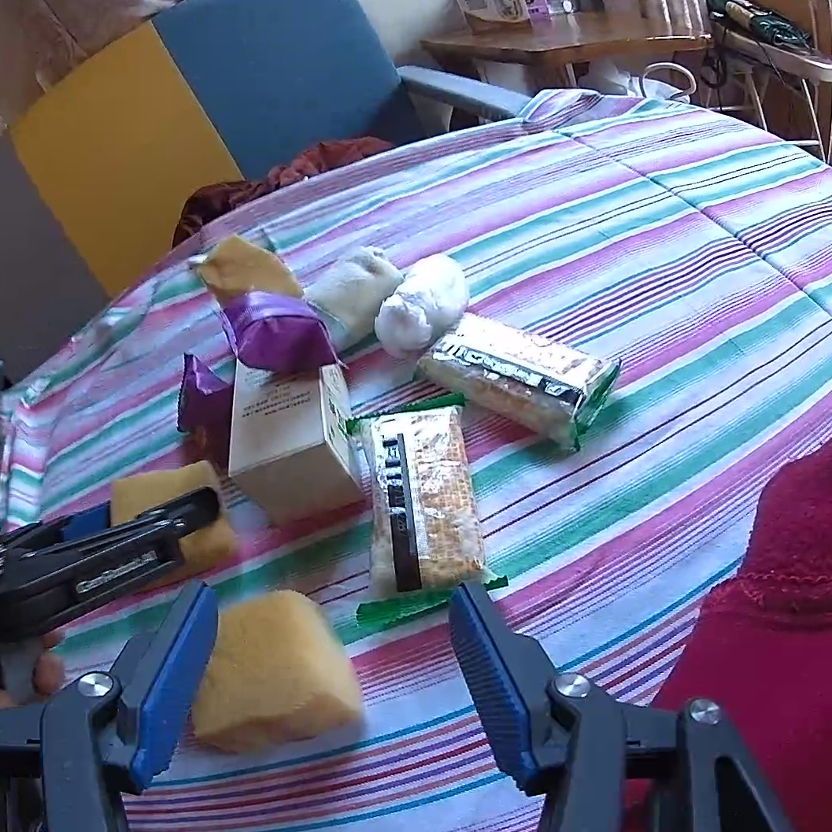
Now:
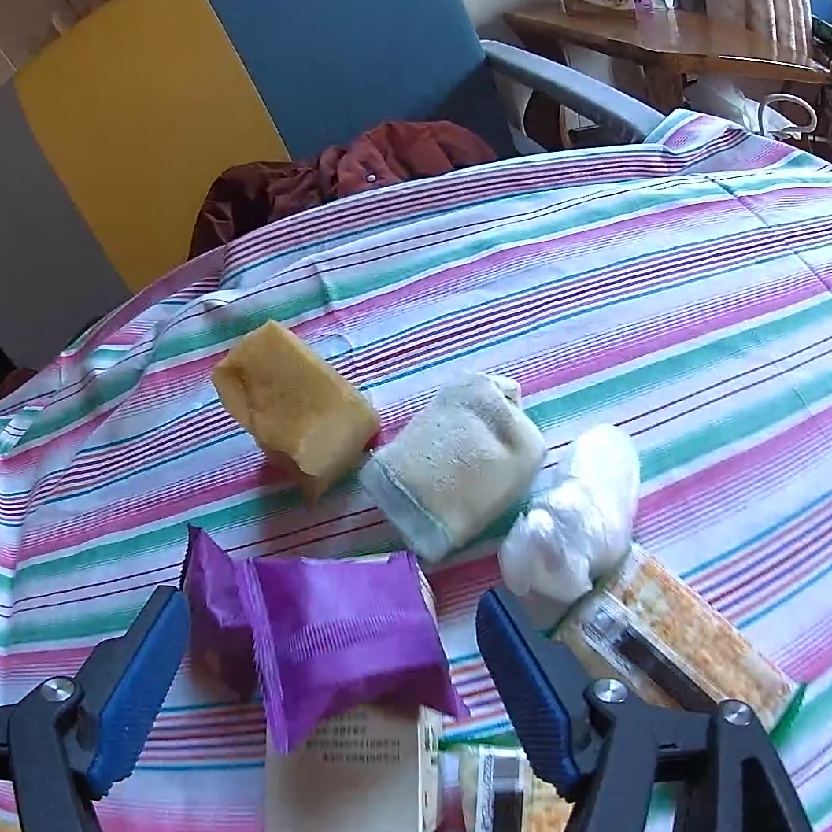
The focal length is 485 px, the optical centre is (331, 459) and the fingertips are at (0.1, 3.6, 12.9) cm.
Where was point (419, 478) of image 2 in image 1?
[322, 297]
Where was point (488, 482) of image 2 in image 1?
[362, 292]
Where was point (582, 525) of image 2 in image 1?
[421, 299]
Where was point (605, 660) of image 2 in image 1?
[451, 366]
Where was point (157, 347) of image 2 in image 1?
[155, 296]
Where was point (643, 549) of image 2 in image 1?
[475, 316]
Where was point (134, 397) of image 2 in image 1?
[140, 332]
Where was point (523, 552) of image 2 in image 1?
[386, 320]
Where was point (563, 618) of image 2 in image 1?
[421, 354]
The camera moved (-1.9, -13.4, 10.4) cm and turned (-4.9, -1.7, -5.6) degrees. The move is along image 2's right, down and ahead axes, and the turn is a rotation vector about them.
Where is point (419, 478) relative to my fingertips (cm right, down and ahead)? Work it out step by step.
In image 1: (322, 297)
Lens distortion: small
Without the rotation = (322, 297) rotated by (4.9, 1.7, 5.6) degrees = (355, 250)
Disparity in y = 250 - 478 = -228 px
Pixels from centre = 250 - 459 = -209 px
Depth = (focal length · move down - pixels from centre · move ahead) / disparity = (485 · (-13.4) - (-209) · 10.4) / (-228) = (-6499 - (-2173.6)) / (-228) = -4325.4 / (-228) = 19.0 cm
Right of the camera = (x - centre x) · depth / focal length = (419 - 331) · 19.0 / 485 = 3.4 cm
Down from the camera = (y - centre y) · depth / focal length = (478 - 459) · 19.0 / 485 = 0.7 cm
Offset = (right, down, depth) - fingertips = (3.4, 0.7, 19.0) - (0.1, 3.6, 12.9) = (3.3, -2.9, 6.1) cm
If I closed now, would that point be between the fingertips? no
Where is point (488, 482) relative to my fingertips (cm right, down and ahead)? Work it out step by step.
In image 1: (362, 292)
Lens distortion: small
Without the rotation = (362, 292) rotated by (4.9, 1.7, 5.6) degrees = (397, 248)
Disparity in y = 248 - 482 = -234 px
Pixels from centre = 248 - 459 = -211 px
Depth = (focal length · move down - pixels from centre · move ahead) / disparity = (485 · (-13.4) - (-211) · 10.4) / (-234) = (-6499 - (-2194.4)) / (-234) = -4304.6 / (-234) = 18.4 cm
Right of the camera ≈ 6.2 cm
Down from the camera ≈ 0.9 cm
Offset = (right, down, depth) - fingertips = (6.2, 0.9, 18.4) - (0.1, 3.6, 12.9) = (6.1, -2.7, 5.5) cm
If I closed now, would that point be between the fingertips? no
